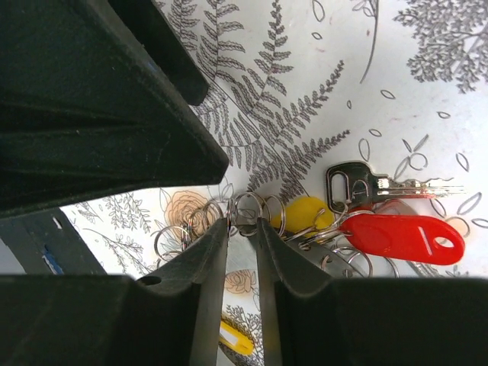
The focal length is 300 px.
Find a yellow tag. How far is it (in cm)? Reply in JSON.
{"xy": [302, 210], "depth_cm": 14.9}
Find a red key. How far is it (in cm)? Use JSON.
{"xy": [406, 238], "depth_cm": 12.7}
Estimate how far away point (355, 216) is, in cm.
13.7
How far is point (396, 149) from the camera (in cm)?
12.2
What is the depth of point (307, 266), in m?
0.087
